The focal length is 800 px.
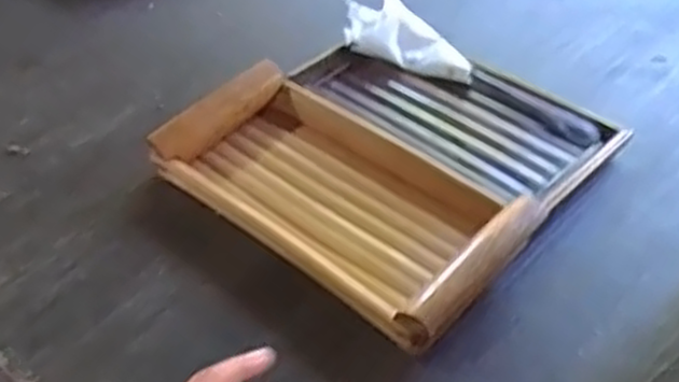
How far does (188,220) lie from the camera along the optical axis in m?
0.541

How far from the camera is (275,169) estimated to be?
594 mm

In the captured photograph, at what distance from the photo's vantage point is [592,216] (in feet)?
1.854

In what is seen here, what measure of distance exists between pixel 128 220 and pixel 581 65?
39.4 centimetres

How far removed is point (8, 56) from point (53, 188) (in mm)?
187

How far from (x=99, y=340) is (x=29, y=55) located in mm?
335

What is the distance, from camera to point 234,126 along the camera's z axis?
60.6 centimetres

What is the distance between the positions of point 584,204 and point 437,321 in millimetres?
172

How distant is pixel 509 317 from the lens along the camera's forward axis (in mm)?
509

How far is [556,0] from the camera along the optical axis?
758 millimetres

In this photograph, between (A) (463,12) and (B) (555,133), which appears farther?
(A) (463,12)

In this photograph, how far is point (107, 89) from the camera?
658mm

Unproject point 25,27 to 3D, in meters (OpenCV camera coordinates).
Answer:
(-0.290, -0.151, 0.711)

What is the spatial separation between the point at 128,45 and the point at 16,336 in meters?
0.297

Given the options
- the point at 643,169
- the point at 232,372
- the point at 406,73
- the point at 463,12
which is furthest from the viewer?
the point at 463,12

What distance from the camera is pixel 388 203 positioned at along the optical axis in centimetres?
59.2

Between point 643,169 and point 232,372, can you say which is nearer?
point 232,372

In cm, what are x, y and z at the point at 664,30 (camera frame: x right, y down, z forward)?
(28.0, -14.1, 72.3)

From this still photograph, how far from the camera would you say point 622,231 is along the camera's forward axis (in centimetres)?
55.8

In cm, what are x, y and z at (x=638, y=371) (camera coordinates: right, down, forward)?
(16.9, 10.2, 48.7)

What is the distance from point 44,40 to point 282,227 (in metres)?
0.328

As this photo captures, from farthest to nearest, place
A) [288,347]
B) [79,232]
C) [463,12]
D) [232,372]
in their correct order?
[463,12] > [79,232] > [288,347] > [232,372]

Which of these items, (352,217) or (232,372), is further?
(352,217)
